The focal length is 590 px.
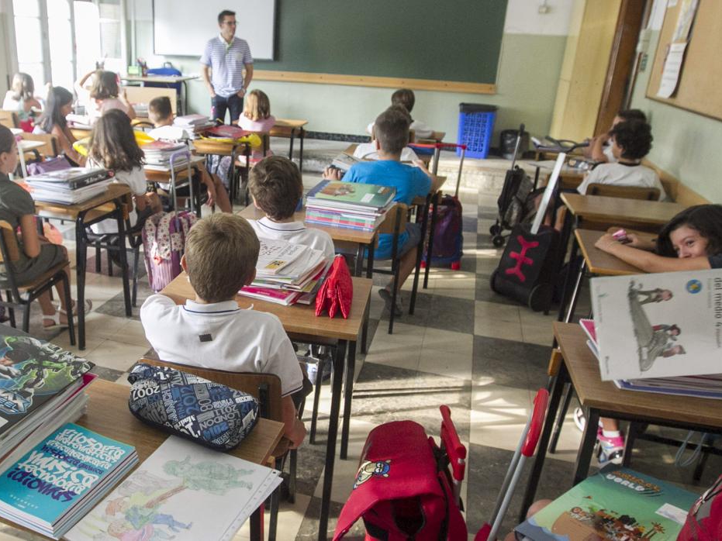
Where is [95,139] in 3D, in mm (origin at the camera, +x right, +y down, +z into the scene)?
(-1457, -718, 3126)

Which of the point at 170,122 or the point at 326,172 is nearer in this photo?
the point at 326,172

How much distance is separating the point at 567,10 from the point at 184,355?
724 cm

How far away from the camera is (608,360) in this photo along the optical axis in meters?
1.38

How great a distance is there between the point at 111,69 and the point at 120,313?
6.36m

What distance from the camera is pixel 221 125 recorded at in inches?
211

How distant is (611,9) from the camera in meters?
6.13

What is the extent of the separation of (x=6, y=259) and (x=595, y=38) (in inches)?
241

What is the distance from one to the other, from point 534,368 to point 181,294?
6.43 feet

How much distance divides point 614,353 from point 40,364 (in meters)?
1.21

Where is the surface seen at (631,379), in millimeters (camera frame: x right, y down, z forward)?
(615, 249, 1397)

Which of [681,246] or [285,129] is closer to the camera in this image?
[681,246]

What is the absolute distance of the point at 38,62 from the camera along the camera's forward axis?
694cm

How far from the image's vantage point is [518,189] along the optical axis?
4.94m

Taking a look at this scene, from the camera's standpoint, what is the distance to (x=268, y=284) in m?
1.76

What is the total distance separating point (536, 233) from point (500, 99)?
4.43 metres

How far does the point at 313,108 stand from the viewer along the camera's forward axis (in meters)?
8.05

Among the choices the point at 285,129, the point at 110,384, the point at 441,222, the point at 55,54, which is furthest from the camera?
the point at 55,54

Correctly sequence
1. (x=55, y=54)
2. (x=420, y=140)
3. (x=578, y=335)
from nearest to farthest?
(x=578, y=335), (x=420, y=140), (x=55, y=54)

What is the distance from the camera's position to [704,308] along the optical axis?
136cm

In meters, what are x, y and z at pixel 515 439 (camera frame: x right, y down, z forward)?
(0.62, 0.69, 2.45)

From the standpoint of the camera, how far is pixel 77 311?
2.98 m

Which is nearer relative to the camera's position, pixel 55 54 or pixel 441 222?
pixel 441 222
